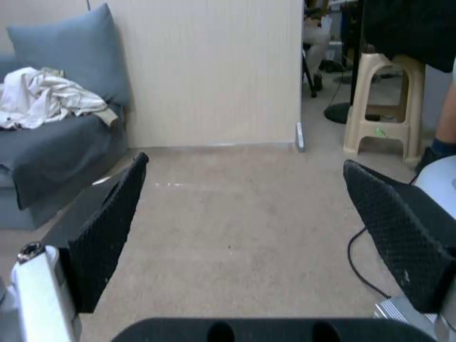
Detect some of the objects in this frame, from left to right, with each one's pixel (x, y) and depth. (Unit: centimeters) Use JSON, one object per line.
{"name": "white cloth", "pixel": [31, 98], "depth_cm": 120.7}
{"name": "gray sofa", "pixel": [43, 168], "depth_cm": 99.1}
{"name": "blue-gray cushion", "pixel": [86, 46], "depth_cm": 132.9}
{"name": "beige partition panel", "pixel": [201, 72], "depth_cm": 145.4}
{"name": "beige plastic stool", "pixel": [407, 129], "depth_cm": 114.1}
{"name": "black cloth", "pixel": [423, 31], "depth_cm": 91.2}

